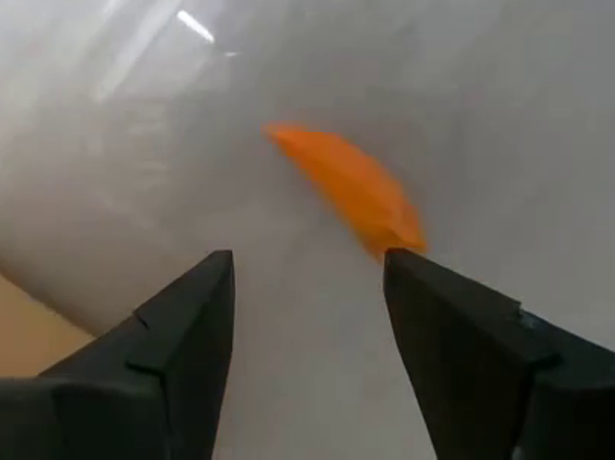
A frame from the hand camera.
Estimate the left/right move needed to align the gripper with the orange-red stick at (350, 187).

1.4 centimetres right

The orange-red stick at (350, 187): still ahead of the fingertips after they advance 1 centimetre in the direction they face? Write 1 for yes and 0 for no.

1

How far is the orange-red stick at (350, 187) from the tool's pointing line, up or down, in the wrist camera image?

1.2 centimetres up

